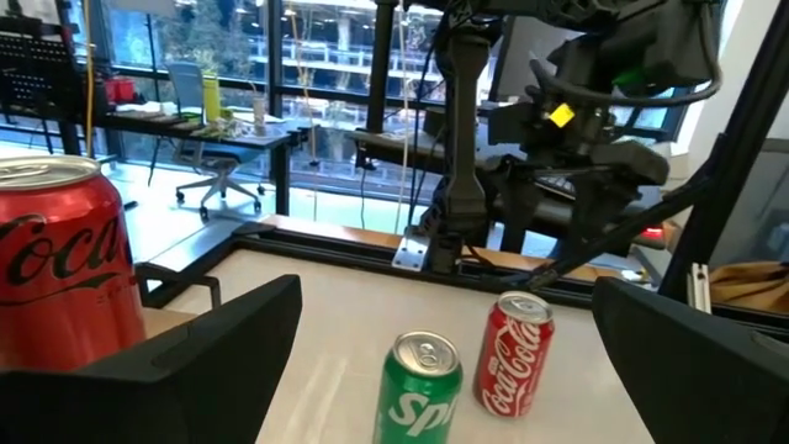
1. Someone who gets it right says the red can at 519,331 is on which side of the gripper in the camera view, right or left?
right
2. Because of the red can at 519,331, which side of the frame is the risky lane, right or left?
right
